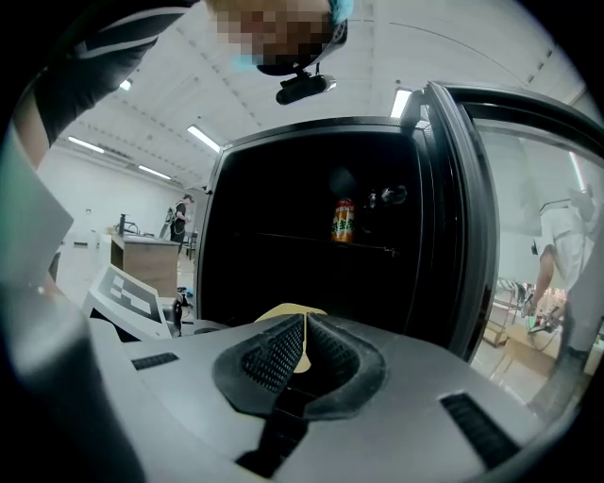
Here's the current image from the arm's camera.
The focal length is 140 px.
<question>Taking 0.5 meters as the threshold, is the can near <343, 220> beyond it from the camera? Return a boolean.</question>
<answer>false</answer>
<question>depth from camera for pixel <381, 129></question>
<answer>Relative to the camera, pixel <381, 129> sits at a depth of 0.14 meters.</answer>
<question>Checking: how far is pixel <232, 122> from my camera right now?</question>
<answer>The range from the camera to pixel <232, 122> is 2.38 meters.</answer>
<question>how far pixel <261, 123> from the can near <343, 220></question>
<answer>Pixel <261, 123> and the can near <343, 220> sit about 3.37 meters from each other.</answer>
<question>For this image, determine the depth of pixel <261, 123>.</question>
<answer>The z-distance from the camera to pixel <261, 123> is 2.46 meters.</answer>
<question>Hey, which is nearer the camera, pixel <191, 146> or pixel <291, 337>?</question>
<answer>Depth-wise, of pixel <191, 146> and pixel <291, 337>, the nearer is pixel <291, 337>.</answer>
<question>From the camera, how far is pixel <192, 166>?</question>
<answer>From the look of it, pixel <192, 166> is 4.15 meters from the camera.</answer>
